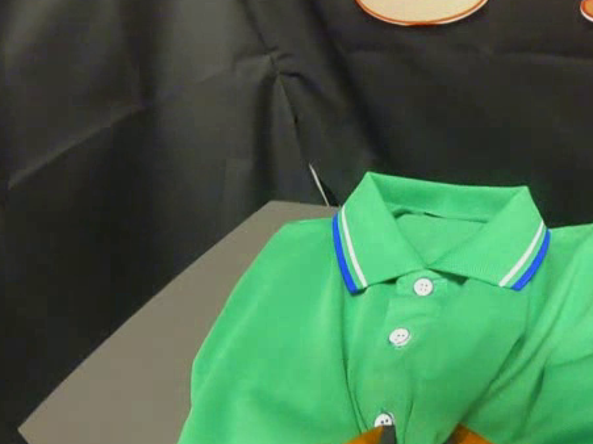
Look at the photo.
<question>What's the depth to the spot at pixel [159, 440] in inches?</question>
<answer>7.9</answer>
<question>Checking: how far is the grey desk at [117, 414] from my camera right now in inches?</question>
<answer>8.8</answer>
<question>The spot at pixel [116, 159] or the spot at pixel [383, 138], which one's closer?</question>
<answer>spot at pixel [116, 159]</answer>
